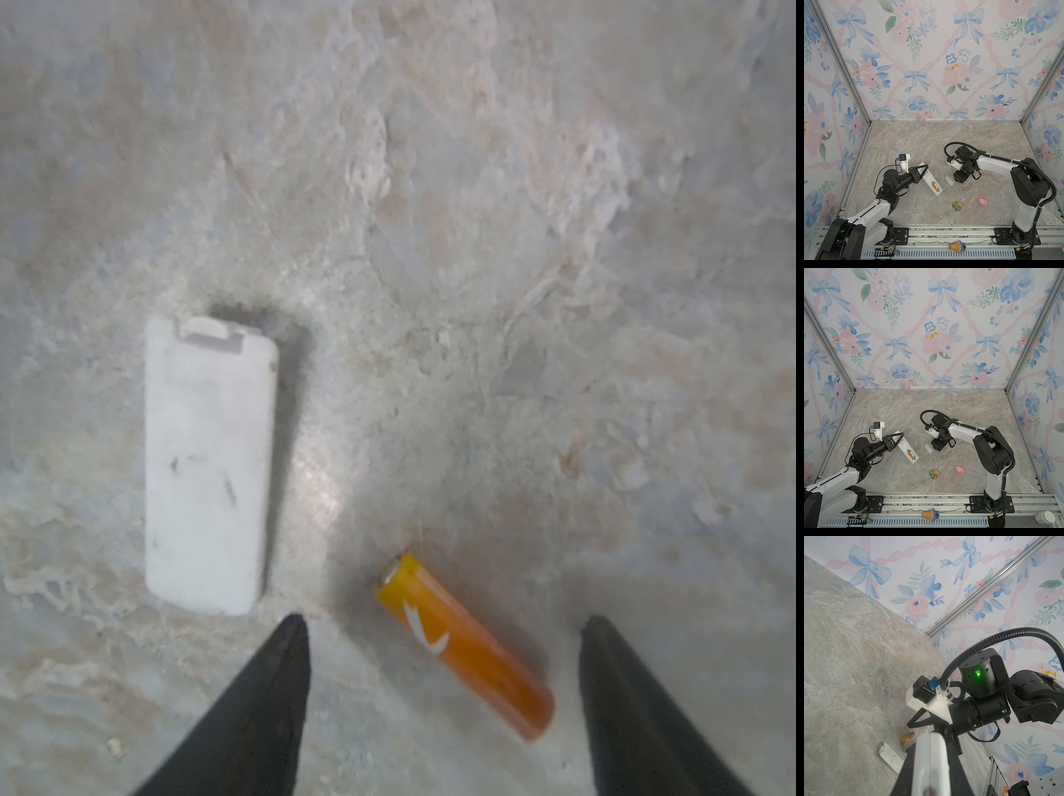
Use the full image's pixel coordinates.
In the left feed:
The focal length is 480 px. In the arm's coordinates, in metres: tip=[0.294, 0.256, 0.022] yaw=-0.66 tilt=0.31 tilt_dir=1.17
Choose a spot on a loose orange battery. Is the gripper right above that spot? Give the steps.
Loose orange battery: pixel (464, 646)
Spot straight below the gripper: (439, 643)
Error right in the image ≈ 0.005 m
Error up in the image ≈ -0.001 m
Image right, in the arm's axes = (cos(yaw), sin(yaw)) = (cos(-0.66), sin(-0.66)) = (0.790, -0.613)
Image up, in the arm's axes = (-sin(yaw), cos(yaw)) = (0.613, 0.790)
Move = error right × image right + error up × image up = 0.005 × (0.790, -0.613) + (-0.001) × (0.613, 0.790) = (0.003, -0.004) m
Target = tip + move = (0.294, 0.256) + (0.003, -0.004) = (0.297, 0.252) m
Length of the move = √(0.003² + (-0.004)²) = 0.005 m
Lined up (within 0.02 m)? 0.005 < 0.02, so yes
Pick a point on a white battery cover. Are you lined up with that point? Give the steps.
White battery cover: pixel (207, 461)
Spot straight below the gripper: (439, 643)
Error right in the image ≈ -0.045 m
Error up in the image ≈ 0.033 m
Image right, in the arm's axes = (cos(yaw), sin(yaw)) = (cos(-0.66), sin(-0.66)) = (0.790, -0.613)
Image up, in the arm's axes = (-sin(yaw), cos(yaw)) = (0.613, 0.790)
Move = error right × image right + error up × image up = -0.045 × (0.790, -0.613) + 0.033 × (0.613, 0.790) = (-0.015, 0.054) m
Target = tip + move = (0.294, 0.256) + (-0.015, 0.054) = (0.279, 0.310) m
Length of the move = √((-0.015)² + 0.054²) = 0.056 m
Lined up (within 0.02 m)? 0.056 ≥ 0.02, so no
